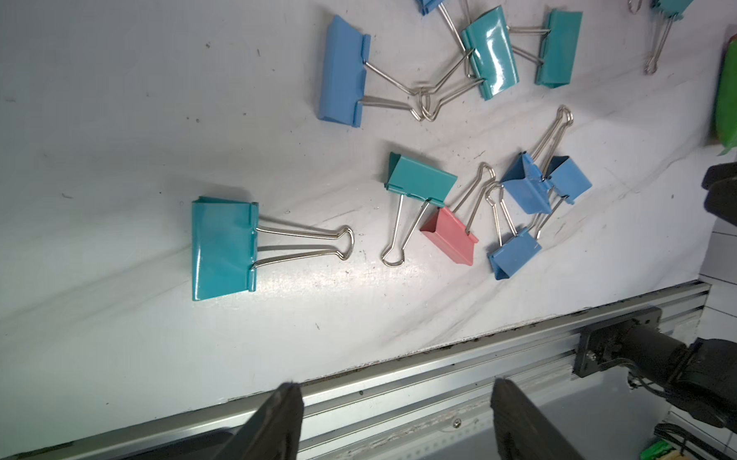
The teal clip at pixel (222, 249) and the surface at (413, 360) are 19.1 centimeters apart.
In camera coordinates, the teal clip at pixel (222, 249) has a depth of 15.9 centimeters.
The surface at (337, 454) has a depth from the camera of 24.9 centimeters.
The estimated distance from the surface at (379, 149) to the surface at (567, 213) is 23.1 centimeters.
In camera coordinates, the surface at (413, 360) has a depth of 26.1 centimeters.
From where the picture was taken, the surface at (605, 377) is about 41.0 centimeters away.
